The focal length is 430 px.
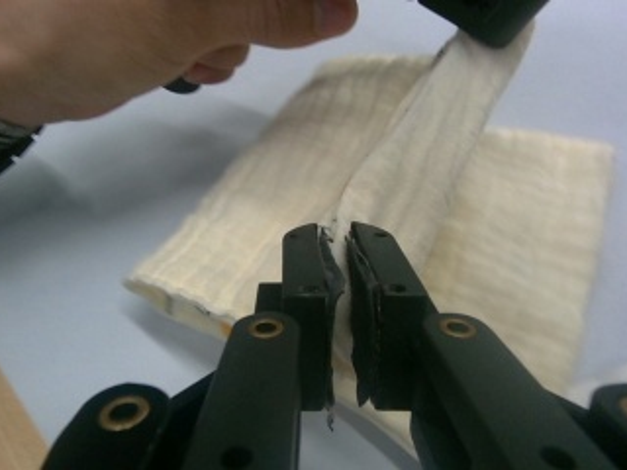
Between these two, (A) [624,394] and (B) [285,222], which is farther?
(B) [285,222]

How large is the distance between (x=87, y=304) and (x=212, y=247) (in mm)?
64

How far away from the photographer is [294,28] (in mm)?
145

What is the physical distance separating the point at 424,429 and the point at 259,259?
11.1 centimetres

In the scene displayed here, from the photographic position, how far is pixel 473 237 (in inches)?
6.74

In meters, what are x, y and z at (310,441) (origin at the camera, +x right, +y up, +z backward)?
(-0.001, -0.068, -0.140)

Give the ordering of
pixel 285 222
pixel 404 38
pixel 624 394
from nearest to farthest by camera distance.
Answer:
pixel 624 394
pixel 285 222
pixel 404 38

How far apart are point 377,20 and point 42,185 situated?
0.786 feet

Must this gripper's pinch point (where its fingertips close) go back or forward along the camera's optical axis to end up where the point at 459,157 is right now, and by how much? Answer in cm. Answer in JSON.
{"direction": "forward", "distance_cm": 3.1}

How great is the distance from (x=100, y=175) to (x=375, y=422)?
19.7 centimetres

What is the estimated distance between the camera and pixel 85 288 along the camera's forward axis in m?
0.191

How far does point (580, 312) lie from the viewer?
0.491 feet

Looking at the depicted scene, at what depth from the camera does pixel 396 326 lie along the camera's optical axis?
77 millimetres

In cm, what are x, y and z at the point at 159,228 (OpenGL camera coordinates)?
(-7.6, 0.3, -20.7)

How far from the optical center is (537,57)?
0.782 feet

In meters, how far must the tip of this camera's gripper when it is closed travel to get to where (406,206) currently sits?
0.034

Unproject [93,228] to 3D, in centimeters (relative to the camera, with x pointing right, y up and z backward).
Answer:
(-11.3, 0.4, -21.4)

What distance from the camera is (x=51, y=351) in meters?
0.174

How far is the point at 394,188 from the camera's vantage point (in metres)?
0.129

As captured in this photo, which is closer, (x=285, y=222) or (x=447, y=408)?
(x=447, y=408)

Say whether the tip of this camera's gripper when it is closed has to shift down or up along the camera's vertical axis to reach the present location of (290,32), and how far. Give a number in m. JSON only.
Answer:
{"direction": "up", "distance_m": 0.076}

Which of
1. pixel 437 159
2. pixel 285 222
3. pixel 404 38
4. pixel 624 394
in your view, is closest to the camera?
pixel 624 394

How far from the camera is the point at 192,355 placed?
16.3 centimetres

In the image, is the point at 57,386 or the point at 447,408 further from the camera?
the point at 57,386

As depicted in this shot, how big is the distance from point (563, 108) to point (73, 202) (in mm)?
258

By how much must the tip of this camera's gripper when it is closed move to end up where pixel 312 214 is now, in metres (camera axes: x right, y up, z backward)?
(-0.005, 0.015, -0.071)

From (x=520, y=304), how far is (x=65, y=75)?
185mm
